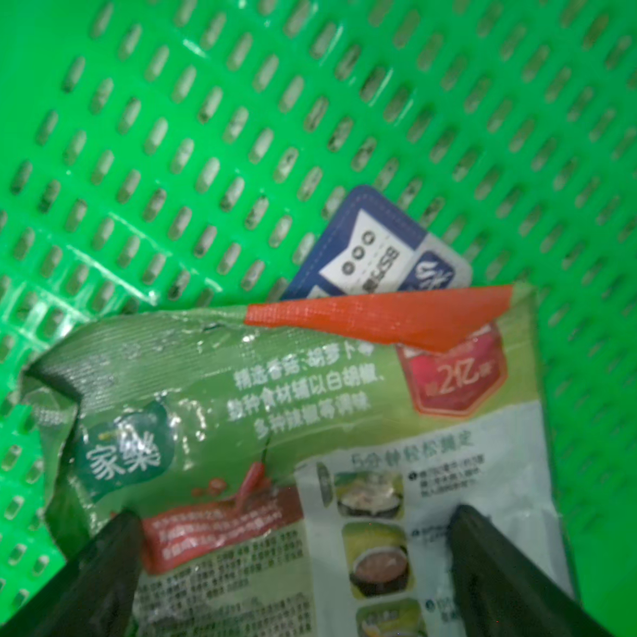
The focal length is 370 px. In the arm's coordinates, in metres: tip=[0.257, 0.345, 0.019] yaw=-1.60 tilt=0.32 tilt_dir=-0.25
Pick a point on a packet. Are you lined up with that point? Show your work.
Packet: at (293, 433)
Going straight down, the gripper lands at: (293, 527)
Offset right in the picture ≈ -0.001 m
Offset up in the picture ≈ 0.028 m
Picture right, in the arm's axes = (cos(yaw), sin(yaw)) = (cos(-1.60), sin(-1.60)) = (-0.029, -1.000)
Picture up, in the arm's axes = (-sin(yaw), cos(yaw)) = (1.000, -0.029)
Move = offset right × picture right + offset up × picture up = -0.001 × (-0.029, -1.000) + 0.028 × (1.000, -0.029) = (0.028, 0.000) m
Goal = tip + move = (0.257, 0.345) + (0.028, 0.000) = (0.285, 0.345) m
Length of the move = √(0.028² + 0.000²) = 0.028 m
Lined up (within 0.02 m)? 0.028 ≥ 0.02, so no
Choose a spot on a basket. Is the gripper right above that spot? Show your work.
Basket: at (39, 166)
Going straight down, the gripper lands at: (293, 527)
Offset right in the picture ≈ -0.056 m
Offset up in the picture ≈ 0.082 m
Picture right, in the arm's axes = (cos(yaw), sin(yaw)) = (cos(-1.60), sin(-1.60)) = (-0.029, -1.000)
Picture up, in the arm's axes = (-sin(yaw), cos(yaw)) = (1.000, -0.029)
Move = offset right × picture right + offset up × picture up = -0.056 × (-0.029, -1.000) + 0.082 × (1.000, -0.029) = (0.084, 0.054) m
Goal = tip + move = (0.257, 0.345) + (0.084, 0.054) = (0.341, 0.399) m
Length of the move = √(0.084² + 0.054²) = 0.100 m
Lined up (within 0.02 m)? 0.100 ≥ 0.02, so no
